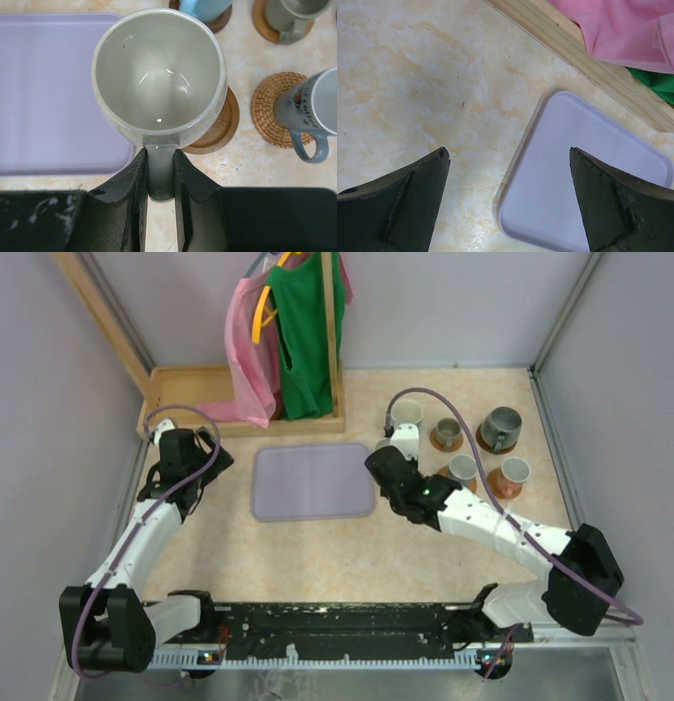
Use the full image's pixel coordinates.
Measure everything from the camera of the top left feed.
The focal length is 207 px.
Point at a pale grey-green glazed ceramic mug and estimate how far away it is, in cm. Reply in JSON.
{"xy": [158, 68], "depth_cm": 16.0}
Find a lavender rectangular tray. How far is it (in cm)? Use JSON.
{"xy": [47, 89], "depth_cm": 28.3}
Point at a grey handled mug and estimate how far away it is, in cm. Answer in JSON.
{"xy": [311, 105], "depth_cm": 19.5}
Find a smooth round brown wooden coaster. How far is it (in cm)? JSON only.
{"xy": [223, 126], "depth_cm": 27.7}
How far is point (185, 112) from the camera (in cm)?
16.2
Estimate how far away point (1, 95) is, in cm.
28.2
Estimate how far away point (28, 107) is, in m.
0.281
